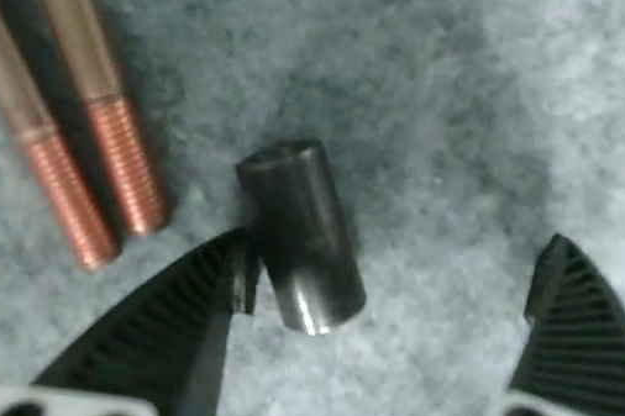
[INFO] the black sleeve near (x=300, y=236) grasp width (centimetres): 1.9
